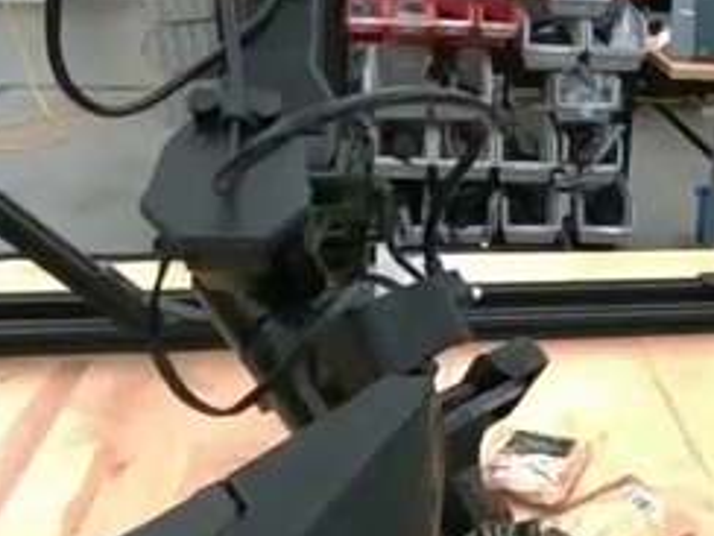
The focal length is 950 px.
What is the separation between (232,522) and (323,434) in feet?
0.056

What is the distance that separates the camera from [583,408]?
0.659 metres

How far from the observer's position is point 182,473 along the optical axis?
0.627m

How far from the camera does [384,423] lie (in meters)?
0.090

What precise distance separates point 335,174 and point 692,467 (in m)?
0.320

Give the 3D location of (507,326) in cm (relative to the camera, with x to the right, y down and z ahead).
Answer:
(12.2, 4.7, 76.0)

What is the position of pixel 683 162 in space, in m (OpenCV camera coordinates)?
(1.277, -0.414, 3.556)

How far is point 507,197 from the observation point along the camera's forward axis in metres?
2.357

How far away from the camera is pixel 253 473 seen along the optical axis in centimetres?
8.1

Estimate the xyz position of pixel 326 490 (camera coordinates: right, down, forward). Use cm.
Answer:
(-0.2, 1.7, 7.6)

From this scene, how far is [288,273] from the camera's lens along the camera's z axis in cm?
41.5

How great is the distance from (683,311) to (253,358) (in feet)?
1.453

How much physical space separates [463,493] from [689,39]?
1978 mm

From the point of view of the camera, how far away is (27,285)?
2.774 feet

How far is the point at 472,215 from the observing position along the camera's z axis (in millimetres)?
2372

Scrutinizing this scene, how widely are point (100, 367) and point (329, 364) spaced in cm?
38.0

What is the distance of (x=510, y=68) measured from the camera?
2.287 metres
